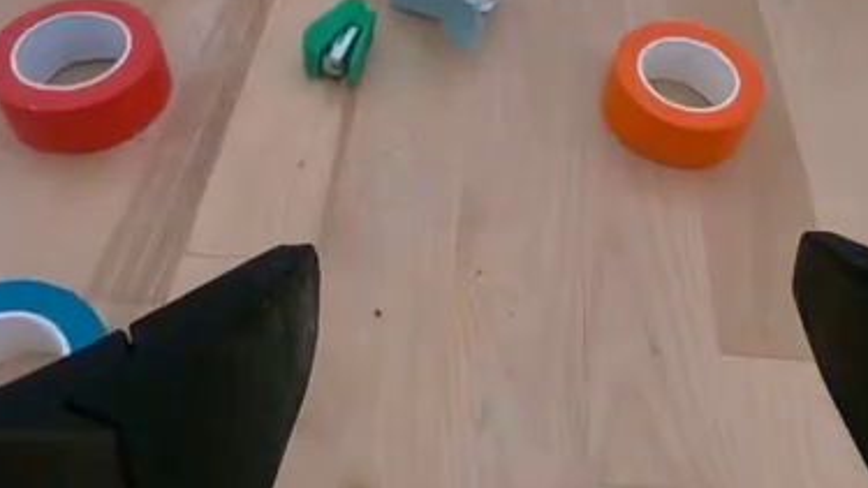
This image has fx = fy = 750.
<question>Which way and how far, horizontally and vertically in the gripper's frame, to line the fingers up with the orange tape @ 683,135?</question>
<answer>Move 0.066 m to the right and 0.046 m down.</answer>
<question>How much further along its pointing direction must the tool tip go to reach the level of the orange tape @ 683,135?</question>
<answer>About 0.176 m.</answer>
